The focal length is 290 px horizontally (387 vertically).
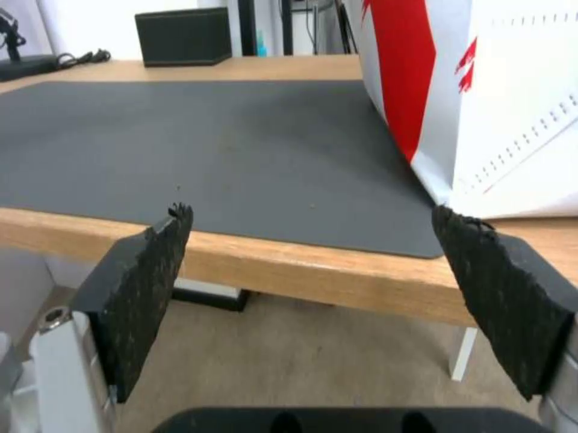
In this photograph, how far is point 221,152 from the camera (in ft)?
1.14

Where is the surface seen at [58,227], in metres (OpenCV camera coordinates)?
(-0.218, 0.007, 0.273)

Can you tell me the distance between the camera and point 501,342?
3.63 inches

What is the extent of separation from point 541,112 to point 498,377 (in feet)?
3.63

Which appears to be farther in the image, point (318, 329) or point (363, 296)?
point (318, 329)

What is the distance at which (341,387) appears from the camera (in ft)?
3.42

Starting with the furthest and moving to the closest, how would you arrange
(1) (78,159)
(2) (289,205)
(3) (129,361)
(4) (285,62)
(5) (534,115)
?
(4) (285,62) > (1) (78,159) > (2) (289,205) > (5) (534,115) > (3) (129,361)

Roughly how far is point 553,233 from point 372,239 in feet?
0.44

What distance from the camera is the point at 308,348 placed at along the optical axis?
3.794 ft

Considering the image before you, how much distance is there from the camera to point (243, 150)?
1.143ft

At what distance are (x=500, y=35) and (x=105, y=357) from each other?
23.9 cm

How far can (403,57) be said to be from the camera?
0.23 meters

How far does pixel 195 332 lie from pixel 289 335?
0.40 m

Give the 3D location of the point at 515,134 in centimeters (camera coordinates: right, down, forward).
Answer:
(15.6, -4.3, 20.2)

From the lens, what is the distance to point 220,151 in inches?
13.76

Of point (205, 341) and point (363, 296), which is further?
point (205, 341)

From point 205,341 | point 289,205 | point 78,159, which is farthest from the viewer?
point 205,341

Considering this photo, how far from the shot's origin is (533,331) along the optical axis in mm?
81

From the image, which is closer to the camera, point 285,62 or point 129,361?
point 129,361

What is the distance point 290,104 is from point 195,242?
27.4cm

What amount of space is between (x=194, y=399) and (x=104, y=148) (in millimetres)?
871

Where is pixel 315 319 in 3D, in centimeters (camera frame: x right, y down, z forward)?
(10.5, 32.7, 124.9)

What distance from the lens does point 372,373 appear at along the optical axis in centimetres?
106.9
